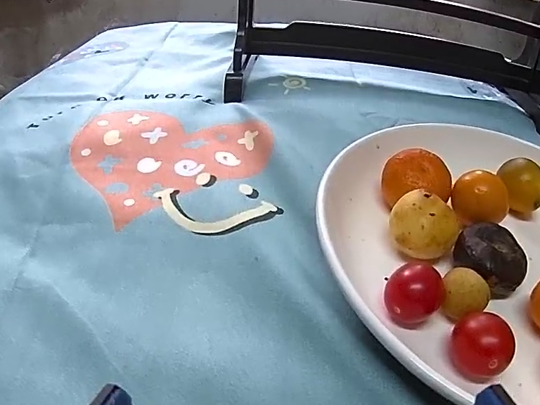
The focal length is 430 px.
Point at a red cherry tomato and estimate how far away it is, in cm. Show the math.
Location: (415, 290)
Edge pixels: (389, 314), (437, 272)
Apparent size = sqrt((437 - 389)^2 + (314 - 272)^2) = 64 px
Actual size: about 3.0 cm
Distance = focal length * actual size / apparent size = 430 * 3.0 / 64 = 20.2 cm
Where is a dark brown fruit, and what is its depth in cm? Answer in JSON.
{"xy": [486, 249], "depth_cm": 21.6}
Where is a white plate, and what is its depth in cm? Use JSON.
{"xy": [357, 246], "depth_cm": 23.7}
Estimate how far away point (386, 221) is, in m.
0.260
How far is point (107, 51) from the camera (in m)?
0.466
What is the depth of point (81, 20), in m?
0.907
